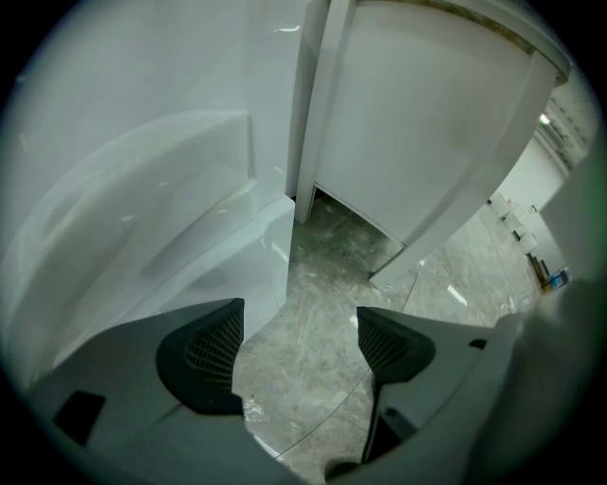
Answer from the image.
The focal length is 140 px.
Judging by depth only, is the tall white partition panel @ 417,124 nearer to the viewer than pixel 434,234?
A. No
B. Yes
B
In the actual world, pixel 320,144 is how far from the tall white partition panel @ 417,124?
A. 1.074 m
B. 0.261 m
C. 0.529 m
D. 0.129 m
B
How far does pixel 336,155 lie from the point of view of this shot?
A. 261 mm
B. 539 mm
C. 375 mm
C
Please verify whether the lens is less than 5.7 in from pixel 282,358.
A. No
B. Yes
A
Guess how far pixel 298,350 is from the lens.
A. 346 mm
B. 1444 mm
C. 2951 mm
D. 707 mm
A
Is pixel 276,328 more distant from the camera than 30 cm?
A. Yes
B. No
A
